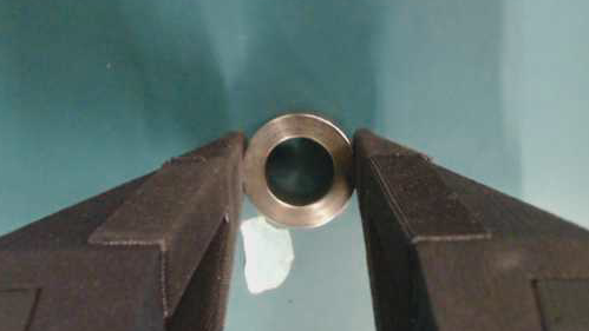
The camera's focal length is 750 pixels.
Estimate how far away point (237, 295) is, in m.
0.171
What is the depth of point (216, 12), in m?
0.162
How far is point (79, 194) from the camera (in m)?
0.167
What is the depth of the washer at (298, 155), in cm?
17.3
